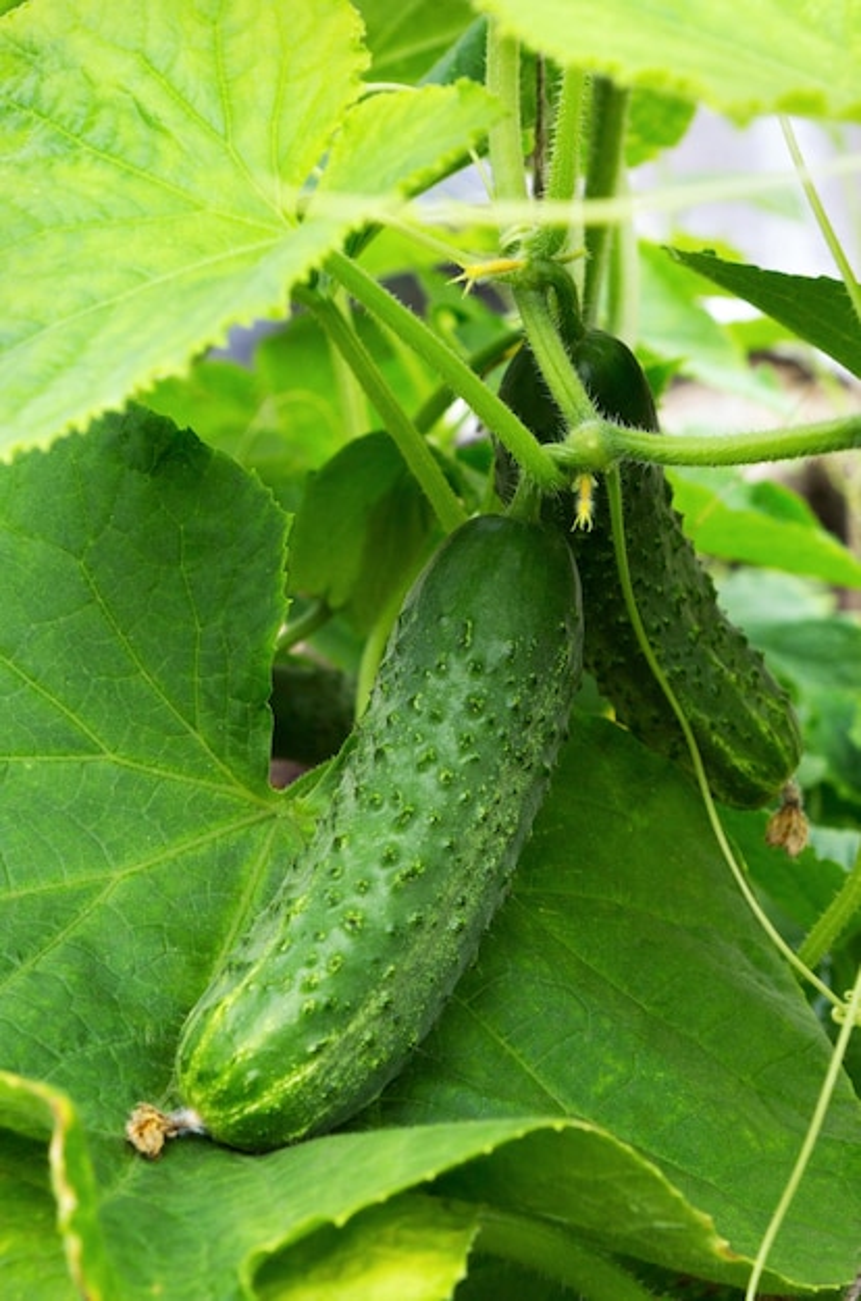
1. Compare the cucumber at <396, 846> with the cucumber leaf at <360, 530>: which one is closer to the camera?
the cucumber
2. What depth does the camera see the green vine at <450, 370> at, in inches?
15.9 inches
3. The cucumber at <396, 846> from the green vine at <450, 370>, distance, in inches?
3.1 inches
4. Between the point at <159, 348> and the point at <252, 782>, which is at greater depth?
the point at <252, 782>
